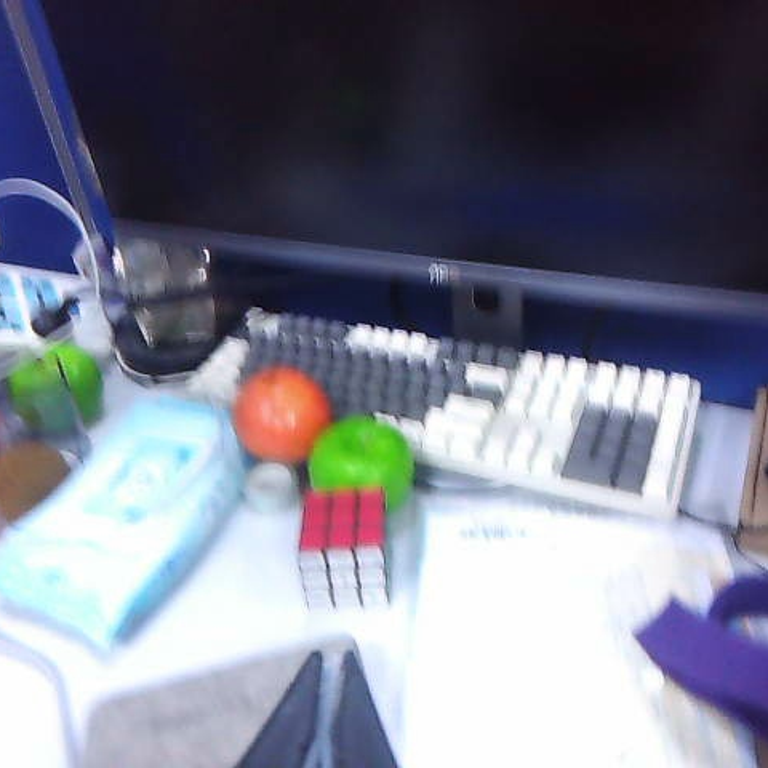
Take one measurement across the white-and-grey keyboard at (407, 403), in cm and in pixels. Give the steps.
True size ≈ 43.3 cm
Edges: (199, 370), (689, 448)
Apparent size = √((689 - 199)² + (448 - 370)²) = 496 px
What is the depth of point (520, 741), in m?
0.398
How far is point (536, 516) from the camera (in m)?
0.540
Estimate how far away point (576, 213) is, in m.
0.459
